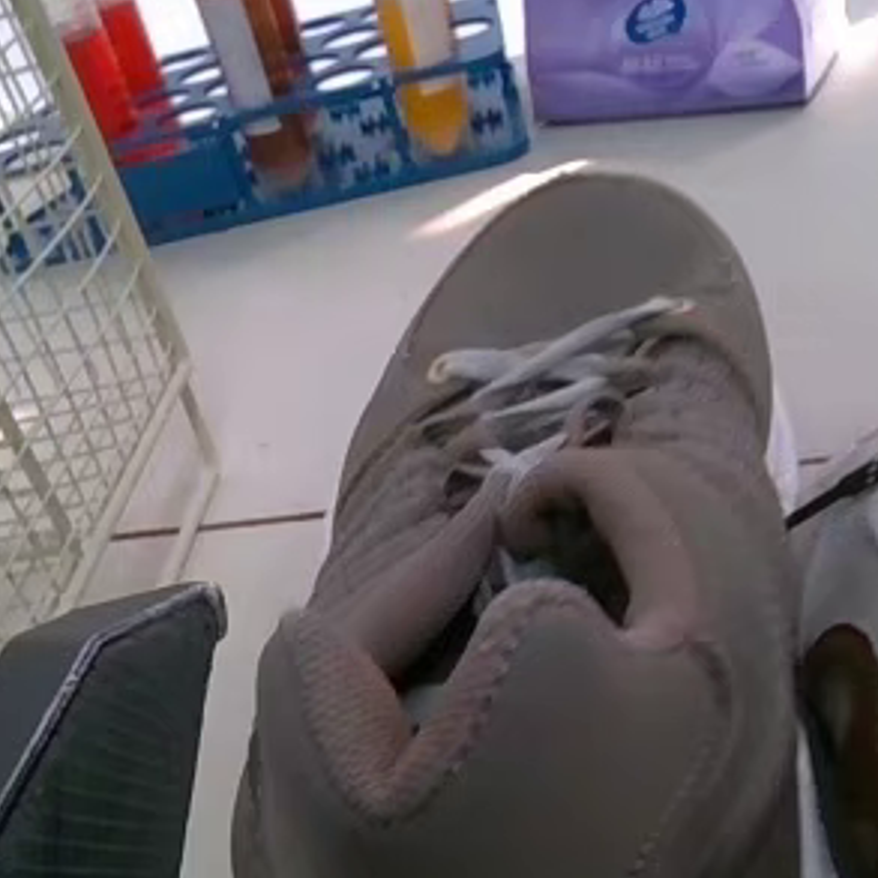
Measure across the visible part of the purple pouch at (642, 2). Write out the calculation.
Physical size ≈ 13.1 cm
Endpoints: (525, 2), (843, 2)
Size in pixels = 843 - 525 = 318 px
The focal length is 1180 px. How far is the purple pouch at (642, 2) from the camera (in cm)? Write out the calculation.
Depth = focal length · physical size / size in pixels = 1180 · 13.1 / 318 = 48.6 cm
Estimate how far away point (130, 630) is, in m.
0.083
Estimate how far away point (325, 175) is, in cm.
50.0
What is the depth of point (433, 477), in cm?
16.0
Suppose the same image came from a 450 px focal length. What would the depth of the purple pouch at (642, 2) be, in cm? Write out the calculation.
Depth = focal length · physical size / size in pixels = 450 · 13.1 / 318 = 18.5 cm
